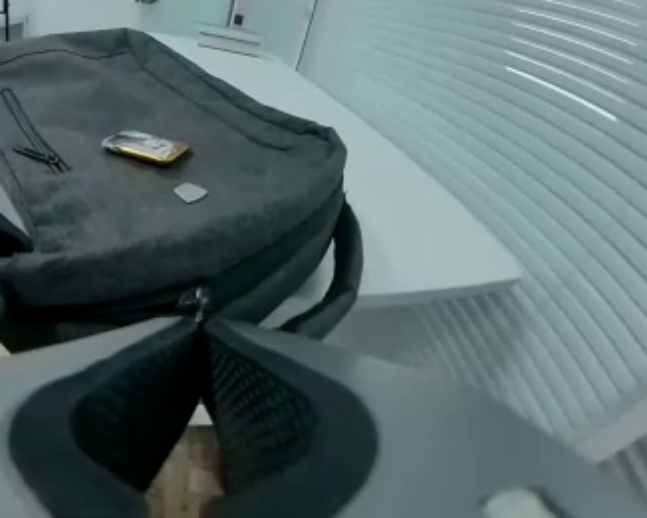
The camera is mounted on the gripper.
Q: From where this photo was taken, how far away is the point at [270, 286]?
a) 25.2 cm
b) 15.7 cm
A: b) 15.7 cm
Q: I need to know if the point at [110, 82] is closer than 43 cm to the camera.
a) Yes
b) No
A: a) Yes
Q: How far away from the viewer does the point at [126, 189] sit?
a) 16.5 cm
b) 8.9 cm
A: a) 16.5 cm
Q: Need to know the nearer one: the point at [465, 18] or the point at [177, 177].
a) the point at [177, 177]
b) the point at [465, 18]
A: a) the point at [177, 177]
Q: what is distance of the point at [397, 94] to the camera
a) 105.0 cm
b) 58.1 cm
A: b) 58.1 cm
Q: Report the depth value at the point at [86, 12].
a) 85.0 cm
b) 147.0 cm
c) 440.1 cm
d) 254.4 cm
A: b) 147.0 cm
